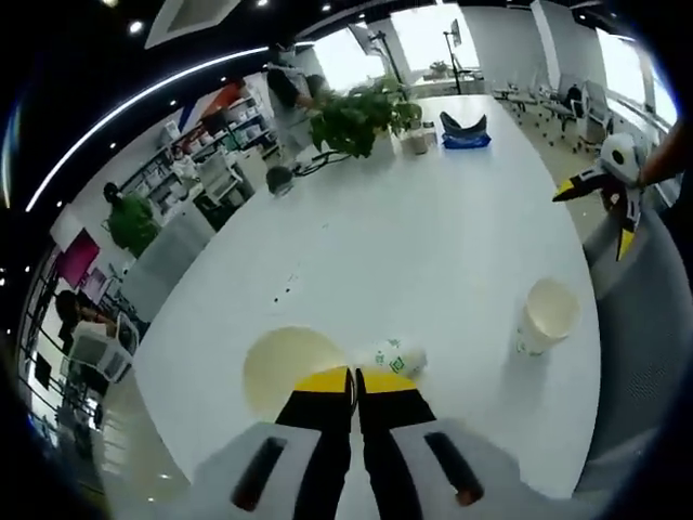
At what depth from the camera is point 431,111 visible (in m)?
1.112

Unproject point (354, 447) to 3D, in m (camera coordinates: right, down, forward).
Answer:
(0.004, 0.247, 0.225)

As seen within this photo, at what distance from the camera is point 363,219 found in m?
0.555

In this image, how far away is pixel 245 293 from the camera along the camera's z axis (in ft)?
1.711

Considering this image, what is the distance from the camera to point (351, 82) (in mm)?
4273

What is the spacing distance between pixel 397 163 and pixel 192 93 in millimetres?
5678

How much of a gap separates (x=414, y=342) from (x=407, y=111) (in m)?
0.681

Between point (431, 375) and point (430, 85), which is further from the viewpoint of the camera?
point (430, 85)

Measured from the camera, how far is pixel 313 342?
11.5 cm

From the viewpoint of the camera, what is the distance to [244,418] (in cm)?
29.3

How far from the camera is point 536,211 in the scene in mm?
372

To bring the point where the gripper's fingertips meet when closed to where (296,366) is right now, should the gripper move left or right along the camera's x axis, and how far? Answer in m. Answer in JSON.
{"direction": "left", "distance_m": 0.027}

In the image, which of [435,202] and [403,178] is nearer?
[435,202]

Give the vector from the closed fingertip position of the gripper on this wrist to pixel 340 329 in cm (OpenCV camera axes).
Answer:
(-1.6, 6.6, 24.2)

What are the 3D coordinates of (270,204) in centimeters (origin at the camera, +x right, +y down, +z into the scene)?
(-32.1, -21.7, 84.9)

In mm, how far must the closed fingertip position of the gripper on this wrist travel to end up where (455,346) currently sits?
226

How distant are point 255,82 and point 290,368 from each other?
6.937m

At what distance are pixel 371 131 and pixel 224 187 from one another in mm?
2481

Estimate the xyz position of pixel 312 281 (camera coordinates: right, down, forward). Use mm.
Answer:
(-81, 45, 469)

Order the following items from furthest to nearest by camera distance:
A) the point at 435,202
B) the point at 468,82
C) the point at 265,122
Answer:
the point at 265,122 → the point at 468,82 → the point at 435,202

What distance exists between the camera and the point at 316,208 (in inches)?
26.73

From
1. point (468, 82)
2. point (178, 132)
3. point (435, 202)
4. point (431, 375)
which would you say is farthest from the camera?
point (178, 132)

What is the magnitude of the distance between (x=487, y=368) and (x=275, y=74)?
5.645 feet

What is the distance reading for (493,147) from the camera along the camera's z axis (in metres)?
0.604

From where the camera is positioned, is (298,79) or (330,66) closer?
(298,79)

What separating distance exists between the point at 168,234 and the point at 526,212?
3.820 feet

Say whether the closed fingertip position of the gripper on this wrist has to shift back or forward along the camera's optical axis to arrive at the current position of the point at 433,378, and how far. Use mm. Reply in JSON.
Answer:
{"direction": "forward", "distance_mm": 137}
